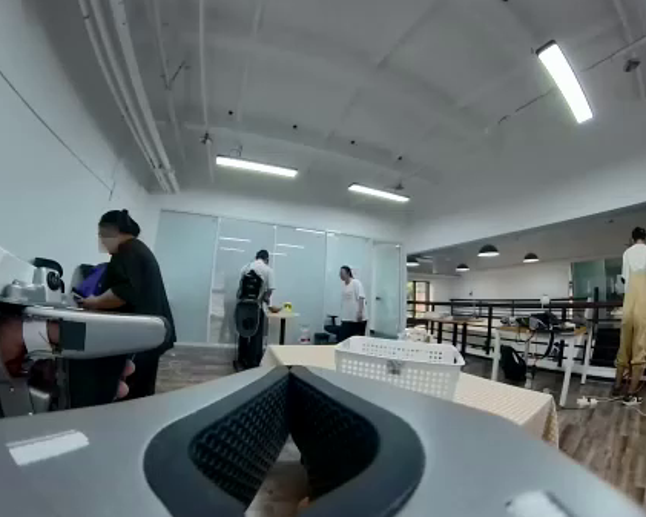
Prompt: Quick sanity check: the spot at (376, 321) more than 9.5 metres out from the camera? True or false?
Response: false

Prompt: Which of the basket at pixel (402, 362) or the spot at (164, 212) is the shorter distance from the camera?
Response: Pretty sure it's the basket at pixel (402, 362).

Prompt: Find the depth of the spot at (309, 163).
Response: About 4.28 metres from the camera.

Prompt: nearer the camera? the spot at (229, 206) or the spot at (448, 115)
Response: The spot at (448, 115) is in front.

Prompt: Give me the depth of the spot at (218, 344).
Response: That's 3.65 metres.

